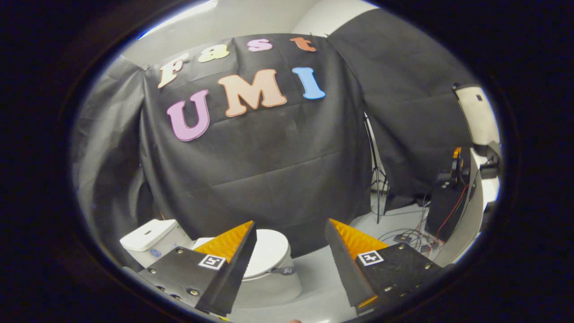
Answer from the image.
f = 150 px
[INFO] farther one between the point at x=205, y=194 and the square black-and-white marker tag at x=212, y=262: The point at x=205, y=194
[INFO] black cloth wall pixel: x=269, y=170
